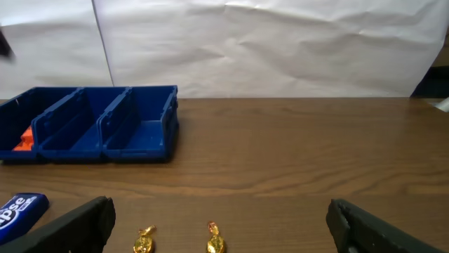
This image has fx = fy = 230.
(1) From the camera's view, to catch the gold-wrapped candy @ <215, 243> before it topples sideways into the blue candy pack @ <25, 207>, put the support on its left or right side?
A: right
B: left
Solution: B
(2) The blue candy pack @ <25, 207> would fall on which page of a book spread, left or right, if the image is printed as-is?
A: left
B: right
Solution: A
